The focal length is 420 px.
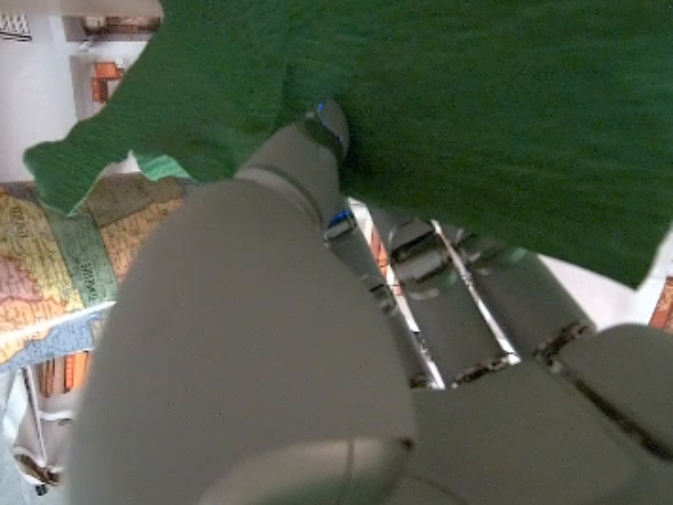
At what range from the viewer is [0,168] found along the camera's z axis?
2.459 feet

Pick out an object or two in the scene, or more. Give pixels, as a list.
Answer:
- green crepe paper [479, 66]

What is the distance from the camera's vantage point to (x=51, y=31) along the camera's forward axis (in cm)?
67.4

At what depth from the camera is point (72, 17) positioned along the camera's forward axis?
667 mm

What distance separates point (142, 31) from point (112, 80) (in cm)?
8.9

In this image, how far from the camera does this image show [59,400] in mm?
885

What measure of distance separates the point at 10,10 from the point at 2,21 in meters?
0.05

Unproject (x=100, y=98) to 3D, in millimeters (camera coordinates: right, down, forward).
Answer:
(-377, -223, 693)

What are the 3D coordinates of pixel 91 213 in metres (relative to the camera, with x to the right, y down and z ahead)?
(-0.162, -0.023, 0.281)

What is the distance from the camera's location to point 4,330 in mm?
249

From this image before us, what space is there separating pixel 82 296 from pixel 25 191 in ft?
0.24

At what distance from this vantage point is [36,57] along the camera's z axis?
0.69 metres

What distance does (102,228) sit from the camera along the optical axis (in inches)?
11.05

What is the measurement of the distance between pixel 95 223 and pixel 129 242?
0.02 meters

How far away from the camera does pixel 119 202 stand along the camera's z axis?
293 mm
